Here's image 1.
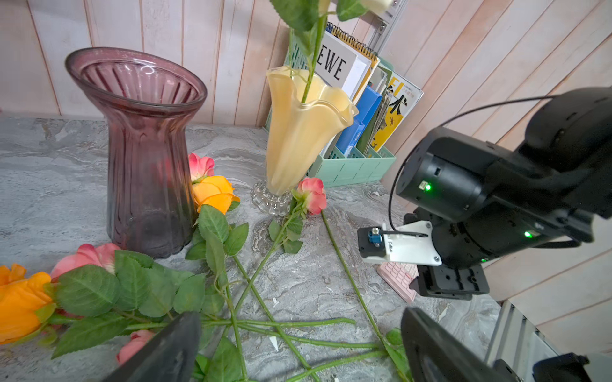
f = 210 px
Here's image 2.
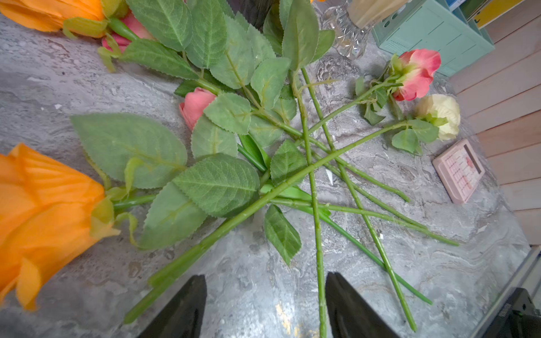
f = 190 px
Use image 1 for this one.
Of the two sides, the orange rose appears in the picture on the left.
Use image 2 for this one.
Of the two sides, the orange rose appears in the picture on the left.
